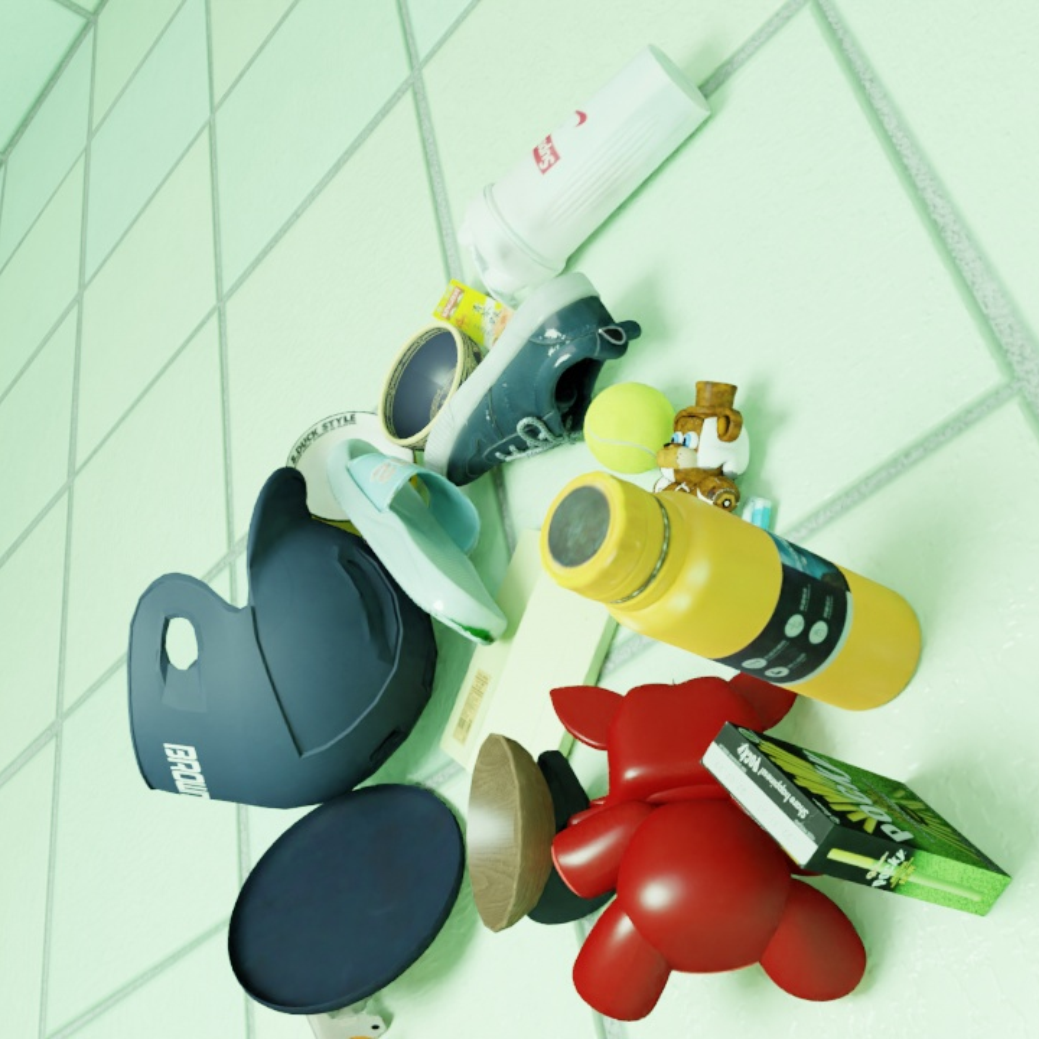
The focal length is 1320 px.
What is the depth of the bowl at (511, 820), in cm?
79.7
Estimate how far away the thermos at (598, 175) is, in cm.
106.7
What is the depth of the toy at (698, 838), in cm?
74.6
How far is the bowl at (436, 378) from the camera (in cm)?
114.0
